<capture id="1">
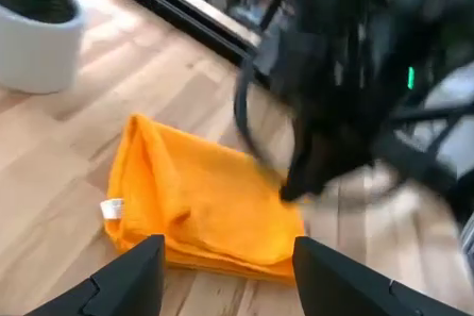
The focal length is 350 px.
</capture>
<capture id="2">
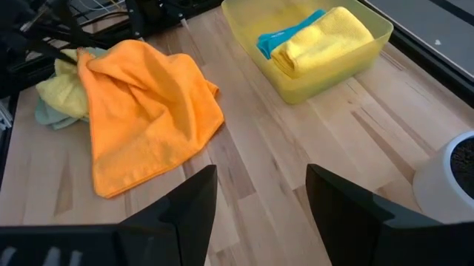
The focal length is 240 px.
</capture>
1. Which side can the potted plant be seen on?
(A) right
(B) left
(A)
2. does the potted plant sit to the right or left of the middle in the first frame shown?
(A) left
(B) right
(A)
